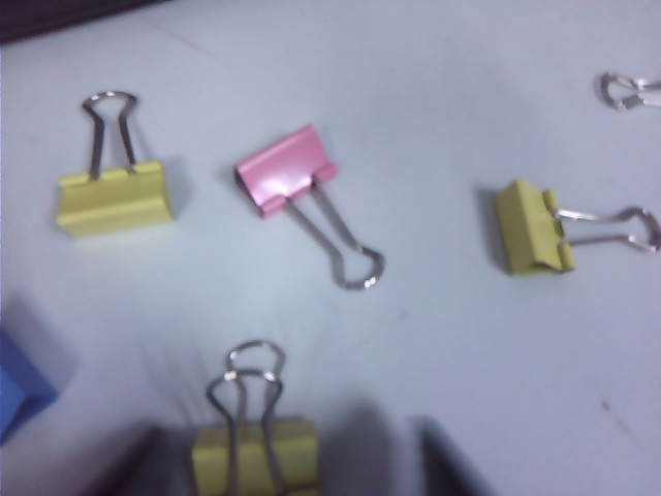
Starting from the middle of the photo, should the arm slide left or right to touch the yellow clip at (118, 198)?
left
If the image is split into two equal columns numbered 0 and 1 from the right, which holds the yellow clip at (118, 198), column 0 or column 1?
column 1
